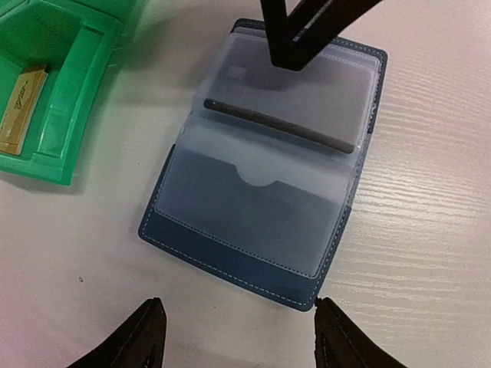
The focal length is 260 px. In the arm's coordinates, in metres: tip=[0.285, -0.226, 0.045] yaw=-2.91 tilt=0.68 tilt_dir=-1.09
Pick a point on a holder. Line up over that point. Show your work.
Holder: pixel (230, 260)
Spot straight below the gripper: (251, 295)
Gap right in the image ≈ -0.011 m
Gap up in the image ≈ 0.019 m
Image right, in the arm's axes = (cos(yaw), sin(yaw)) = (cos(-2.91), sin(-2.91)) = (-0.973, -0.230)
Image up, in the arm's axes = (-sin(yaw), cos(yaw)) = (0.230, -0.973)
Move = gap right × image right + gap up × image up = -0.011 × (-0.973, -0.230) + 0.019 × (0.230, -0.973) = (0.015, -0.016) m
Target = tip + move = (0.285, -0.226) + (0.015, -0.016) = (0.300, -0.242) m
Length of the move = √(0.015² + (-0.016)²) = 0.022 m
Lined up before moving (within 0.02 m)? 0.022 ≥ 0.02, so no
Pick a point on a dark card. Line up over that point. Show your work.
Dark card: pixel (295, 115)
Spot straight below the gripper: (251, 295)
Gap right in the image ≈ 0.025 m
Gap up in the image ≈ 0.094 m
Image right, in the arm's axes = (cos(yaw), sin(yaw)) = (cos(-2.91), sin(-2.91)) = (-0.973, -0.230)
Image up, in the arm's axes = (-sin(yaw), cos(yaw)) = (0.230, -0.973)
Move = gap right × image right + gap up × image up = 0.025 × (-0.973, -0.230) + 0.094 × (0.230, -0.973) = (-0.003, -0.097) m
Target = tip + move = (0.285, -0.226) + (-0.003, -0.097) = (0.282, -0.323) m
Length of the move = √((-0.003)² + (-0.097)²) = 0.097 m
Lined up before moving (within 0.02 m)? 0.097 ≥ 0.02, so no
